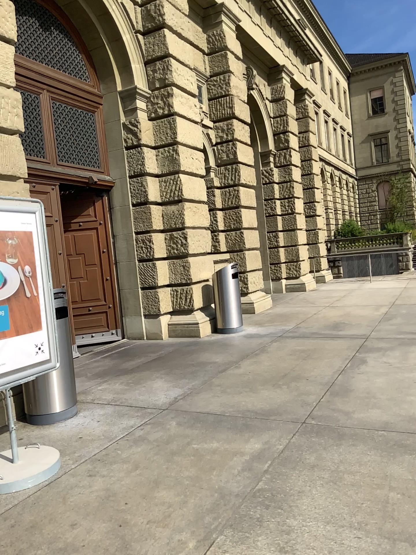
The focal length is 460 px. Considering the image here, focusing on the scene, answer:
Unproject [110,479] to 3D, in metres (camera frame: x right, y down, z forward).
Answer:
(-0.66, 1.42, 3.17)

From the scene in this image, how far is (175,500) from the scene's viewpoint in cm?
282

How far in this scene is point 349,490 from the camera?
9.18 ft

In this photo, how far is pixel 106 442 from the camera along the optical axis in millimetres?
3795

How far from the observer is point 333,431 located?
11.9 ft

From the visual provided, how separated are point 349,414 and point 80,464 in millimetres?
2194

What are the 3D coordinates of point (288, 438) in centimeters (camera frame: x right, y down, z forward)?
(63, 129, 358)

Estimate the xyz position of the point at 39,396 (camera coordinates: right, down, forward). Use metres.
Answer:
(-1.58, 1.18, 4.34)

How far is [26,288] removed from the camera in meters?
3.58

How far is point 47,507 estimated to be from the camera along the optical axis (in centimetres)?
287

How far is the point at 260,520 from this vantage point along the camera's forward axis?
2551mm

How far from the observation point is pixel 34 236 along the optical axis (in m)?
3.58

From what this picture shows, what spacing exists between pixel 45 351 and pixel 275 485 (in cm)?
203

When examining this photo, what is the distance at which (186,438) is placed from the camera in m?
3.72
